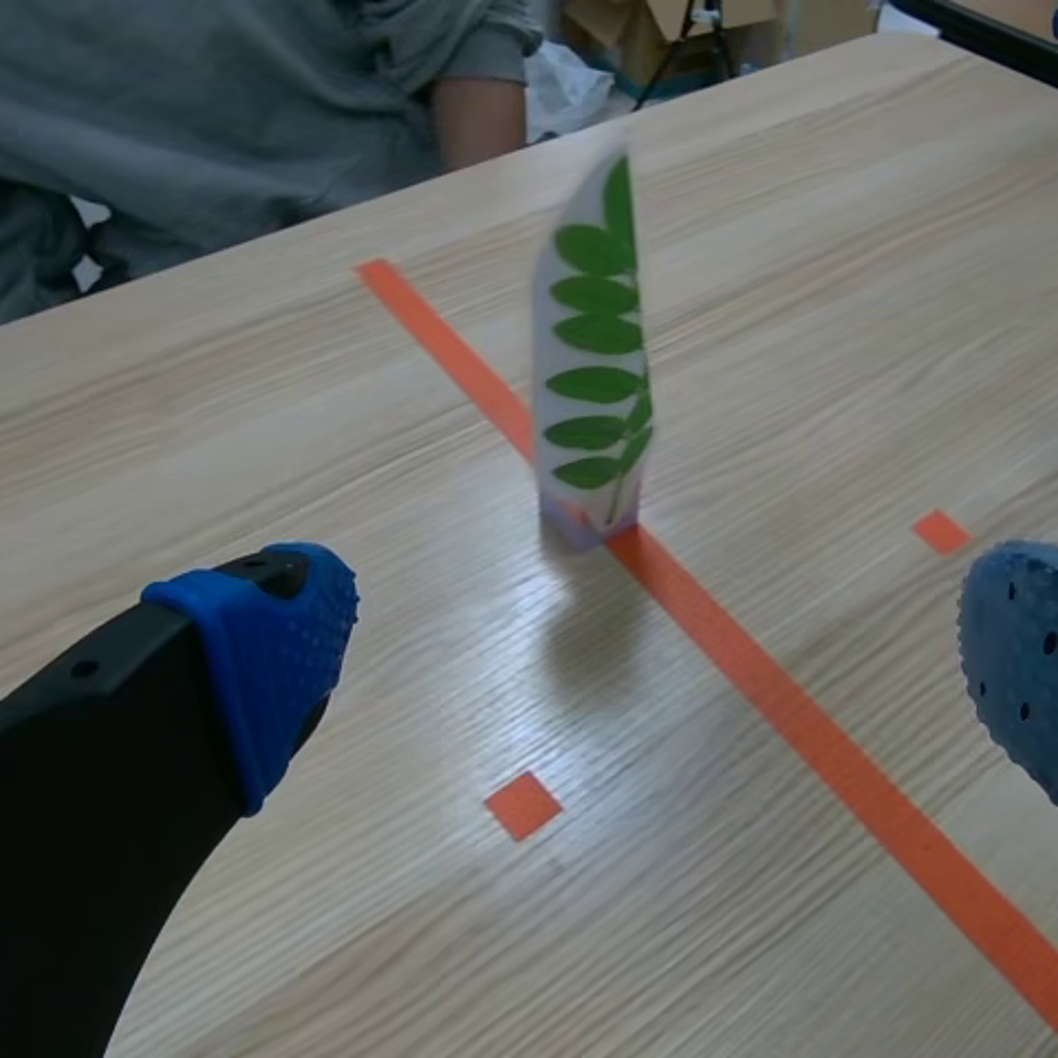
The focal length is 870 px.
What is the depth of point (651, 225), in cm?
52.7
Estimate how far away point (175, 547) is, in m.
0.380
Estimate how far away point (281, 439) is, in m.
0.419
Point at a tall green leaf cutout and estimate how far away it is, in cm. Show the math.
Location: (594, 413)
Edges: (537, 347), (645, 341)
Apparent span = √((645 − 537)² + (347 − 341)²) = 108 px
True span ≈ 3.9 cm
Depth = focal length × true span / apparent span = 870 × 3.9 / 108 = 31.4 cm
